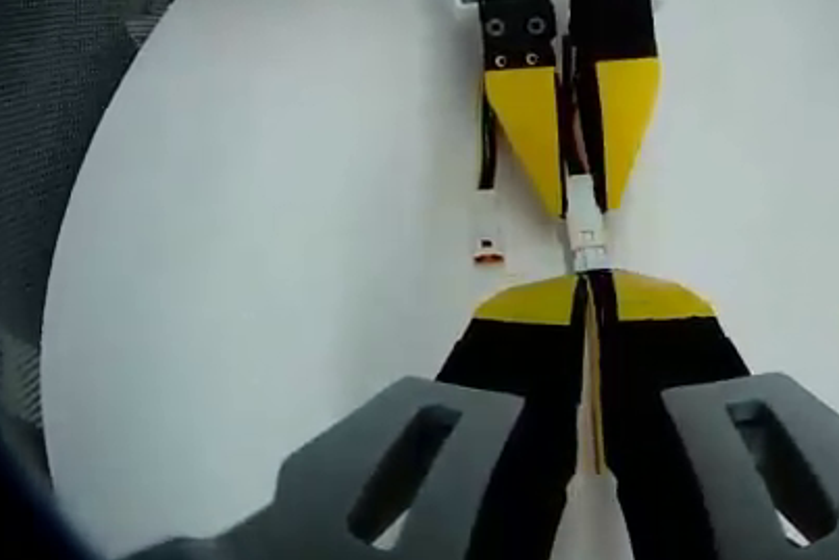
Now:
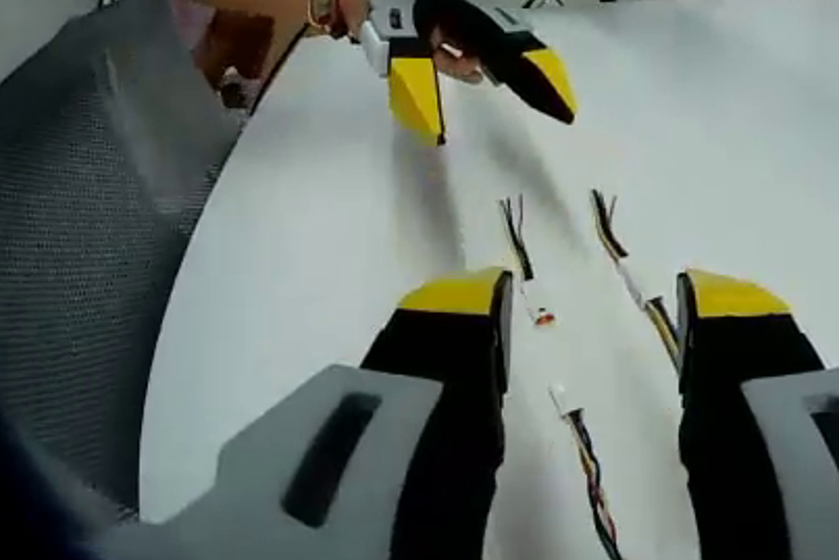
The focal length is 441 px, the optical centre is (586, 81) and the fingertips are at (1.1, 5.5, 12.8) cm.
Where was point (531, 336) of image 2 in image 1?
[470, 275]
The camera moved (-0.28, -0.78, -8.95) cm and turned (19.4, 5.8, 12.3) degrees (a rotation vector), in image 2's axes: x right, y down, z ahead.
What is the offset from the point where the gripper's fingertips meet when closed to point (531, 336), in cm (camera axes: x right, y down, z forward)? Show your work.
Same point in image 1: (470, 275)
Lens distortion: noticeable, but triangulation still works here
Corrected for the turn = (470, 275) rotated by (-19.4, -5.8, -12.3) degrees = (459, 541)
Disparity in y = 541 − 336 = 205 px
Pixels from centre = 541 − 81 = 460 px
Depth = (focal length × move down − pixels from centre × move ahead) / disparity = (441 × (-0.78) − 460 × (-8.95)) / 205 = (-343.98 − (-4117)) / 205 = 3773.02 / 205 = 18.4 cm
Right of the camera ≈ -2.6 cm
Down from the camera ≈ 12.1 cm
From the fingertips = (right, down, depth) − fingertips = (-2.6, 12.1, 18.4) − (1.1, 5.5, 12.8) = (-3.7, 6.6, 5.6) cm
Between the fingers? no
